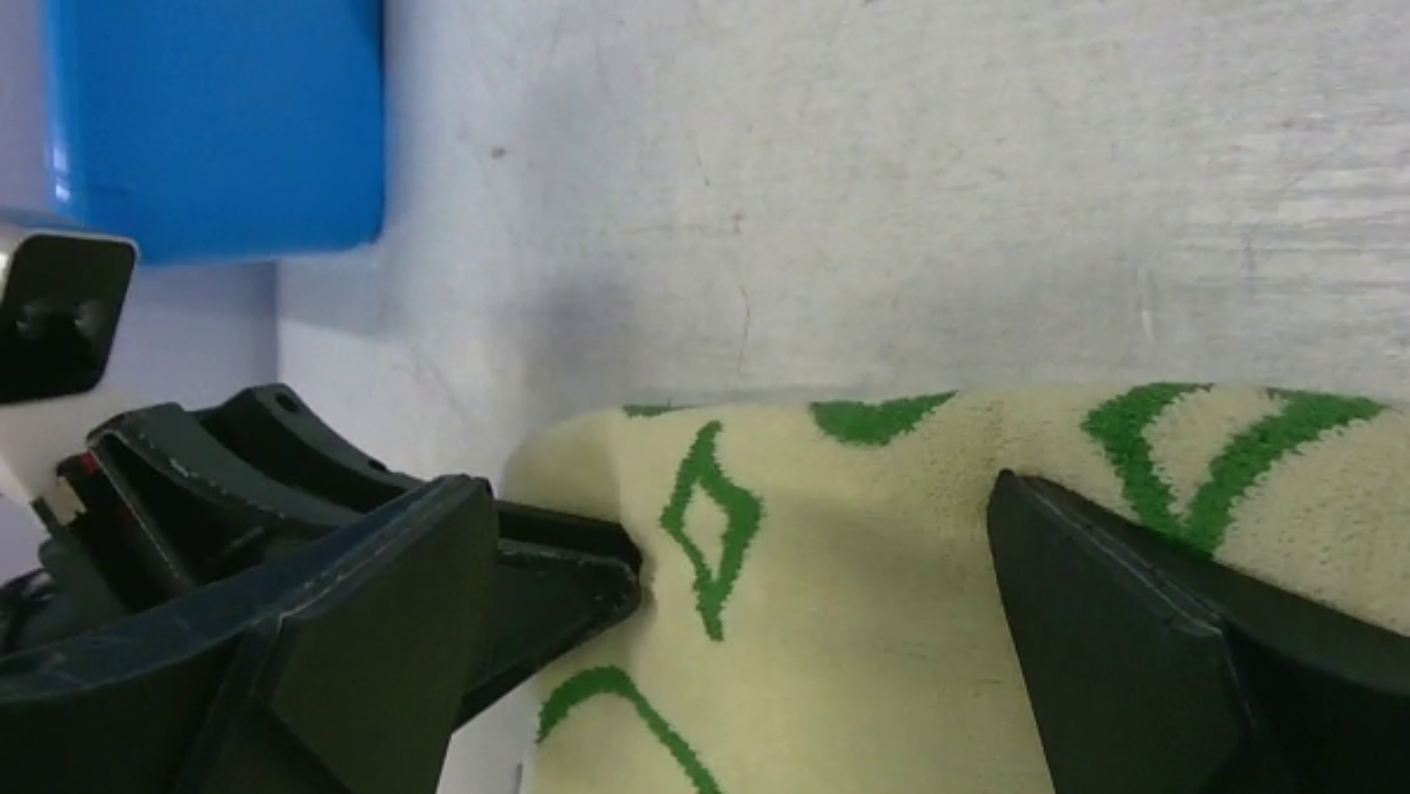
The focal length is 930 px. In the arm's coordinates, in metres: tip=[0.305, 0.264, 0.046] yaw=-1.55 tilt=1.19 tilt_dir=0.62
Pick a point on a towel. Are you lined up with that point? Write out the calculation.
Towel: pixel (938, 609)
Where the gripper would land, going straight down: (873, 474)
Offset right in the image ≈ 0.012 m
Offset up in the image ≈ -0.023 m
Image right, in the arm's axes = (cos(yaw), sin(yaw)) = (cos(-1.55), sin(-1.55)) = (0.021, -1.000)
Image up, in the arm's axes = (-sin(yaw), cos(yaw)) = (1.000, 0.021)
Move = offset right × image right + offset up × image up = 0.012 × (0.021, -1.000) + (-0.023) × (1.000, 0.021) = (-0.023, -0.012) m
Target = tip + move = (0.305, 0.264) + (-0.023, -0.012) = (0.282, 0.252) m
Distance to move = √((-0.023)² + (-0.012)²) = 0.026 m
Lined up (within 0.02 m)? 0.026 ≥ 0.02, so no
